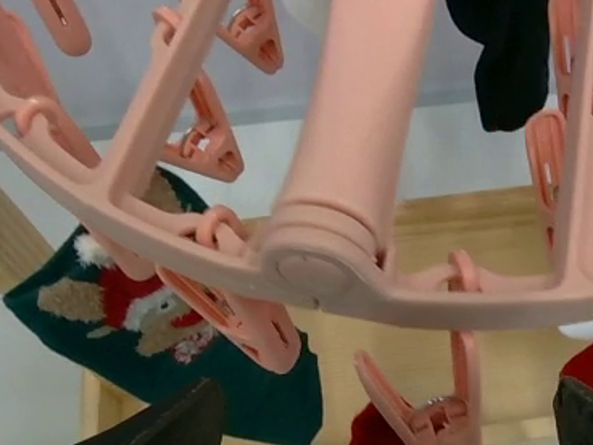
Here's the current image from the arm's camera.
<question>Is the clip at (250, 34) right or left of the gripper's fingertips from this viewpoint?</question>
<answer>Left</answer>
<question>gripper goes 40cm forward, fingertips short of the clip at (250, 34)?</question>
<answer>Nope</answer>
